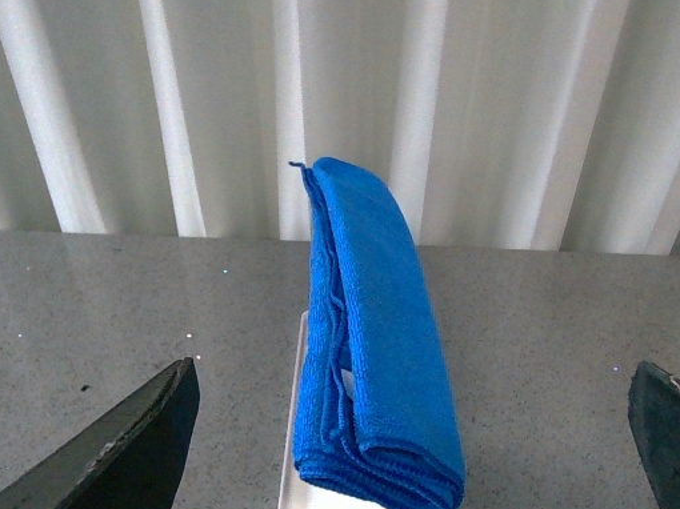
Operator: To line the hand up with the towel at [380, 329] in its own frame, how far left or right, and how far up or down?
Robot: Aligning the claw with the towel at [380, 329] in the end effector's frame takes 0.5 cm to the right and 12.8 cm down.
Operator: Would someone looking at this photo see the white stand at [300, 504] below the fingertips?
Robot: Yes.
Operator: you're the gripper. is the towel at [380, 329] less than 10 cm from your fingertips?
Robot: No.
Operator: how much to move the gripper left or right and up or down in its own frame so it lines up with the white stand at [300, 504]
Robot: You'd move 5.1 cm to the left and 26.7 cm down.
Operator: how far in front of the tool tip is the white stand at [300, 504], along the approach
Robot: 16.9 cm in the pointing direction.
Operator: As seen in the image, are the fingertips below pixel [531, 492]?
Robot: No.
